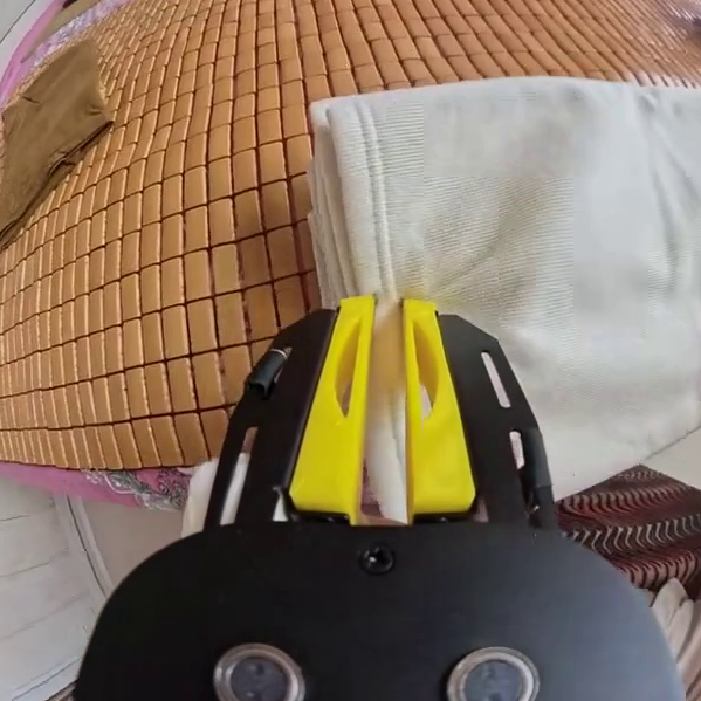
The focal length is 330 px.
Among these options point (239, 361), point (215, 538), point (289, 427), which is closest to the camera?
point (215, 538)

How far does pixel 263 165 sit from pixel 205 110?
0.120 metres

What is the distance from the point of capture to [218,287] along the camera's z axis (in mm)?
246

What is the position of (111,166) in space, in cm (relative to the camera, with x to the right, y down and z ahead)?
(-27.7, -19.0, 27.8)

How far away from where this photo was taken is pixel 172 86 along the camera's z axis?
0.919 feet

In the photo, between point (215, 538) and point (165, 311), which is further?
point (165, 311)

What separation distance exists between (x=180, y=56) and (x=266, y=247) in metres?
0.333

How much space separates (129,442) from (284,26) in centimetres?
47.8

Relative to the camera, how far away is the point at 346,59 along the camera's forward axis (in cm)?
25.2

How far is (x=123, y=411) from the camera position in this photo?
25.3cm

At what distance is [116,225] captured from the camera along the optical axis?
268mm

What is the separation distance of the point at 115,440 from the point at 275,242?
22.8 cm

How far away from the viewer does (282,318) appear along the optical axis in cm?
23.5

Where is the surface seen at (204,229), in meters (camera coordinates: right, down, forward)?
(-0.126, -0.097, 0.251)

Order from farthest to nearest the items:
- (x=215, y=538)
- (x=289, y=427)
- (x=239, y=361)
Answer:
(x=239, y=361)
(x=289, y=427)
(x=215, y=538)

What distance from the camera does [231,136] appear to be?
0.258 metres

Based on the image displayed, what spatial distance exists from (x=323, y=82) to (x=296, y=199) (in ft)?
0.458

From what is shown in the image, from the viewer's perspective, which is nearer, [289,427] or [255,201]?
[289,427]

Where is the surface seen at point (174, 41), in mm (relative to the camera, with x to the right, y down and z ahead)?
(-270, -415, 294)

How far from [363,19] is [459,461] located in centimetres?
44.6

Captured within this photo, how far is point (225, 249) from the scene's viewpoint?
9.75 inches

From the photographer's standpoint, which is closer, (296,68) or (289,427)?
(289,427)

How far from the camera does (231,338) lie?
0.241 meters
